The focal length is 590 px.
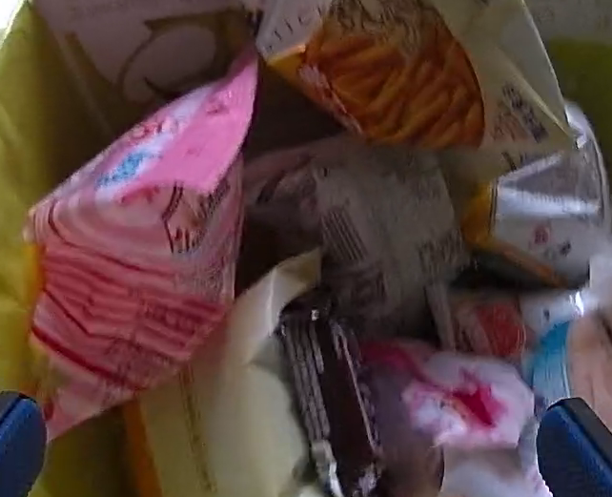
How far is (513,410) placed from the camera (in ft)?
0.529

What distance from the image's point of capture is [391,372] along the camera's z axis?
180mm

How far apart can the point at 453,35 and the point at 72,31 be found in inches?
6.24

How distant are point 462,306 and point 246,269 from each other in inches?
3.10

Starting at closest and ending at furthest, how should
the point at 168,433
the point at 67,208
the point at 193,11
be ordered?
the point at 67,208, the point at 168,433, the point at 193,11

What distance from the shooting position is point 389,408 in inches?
6.68

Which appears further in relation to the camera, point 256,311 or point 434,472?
point 256,311

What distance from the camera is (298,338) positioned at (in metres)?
0.185

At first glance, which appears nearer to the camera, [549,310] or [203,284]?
[203,284]

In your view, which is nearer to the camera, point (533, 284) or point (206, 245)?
point (206, 245)

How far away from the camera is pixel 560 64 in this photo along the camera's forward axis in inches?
10.69

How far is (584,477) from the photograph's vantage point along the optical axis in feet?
0.278

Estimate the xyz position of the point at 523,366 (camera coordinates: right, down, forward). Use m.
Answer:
(0.076, 0.041, 0.193)

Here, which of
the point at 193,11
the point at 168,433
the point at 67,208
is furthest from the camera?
the point at 193,11

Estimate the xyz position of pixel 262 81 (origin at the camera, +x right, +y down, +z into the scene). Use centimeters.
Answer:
(-1.6, -6.3, 21.6)

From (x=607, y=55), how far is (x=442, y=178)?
0.446 feet

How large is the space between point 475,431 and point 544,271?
0.271 feet

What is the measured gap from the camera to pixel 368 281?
0.678 ft

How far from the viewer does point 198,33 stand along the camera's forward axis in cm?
24.2

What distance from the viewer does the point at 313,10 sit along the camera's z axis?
185 millimetres

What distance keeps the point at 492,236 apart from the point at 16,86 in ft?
0.602

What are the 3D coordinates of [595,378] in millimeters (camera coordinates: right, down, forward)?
(104, 47, 190)

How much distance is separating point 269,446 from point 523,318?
102mm
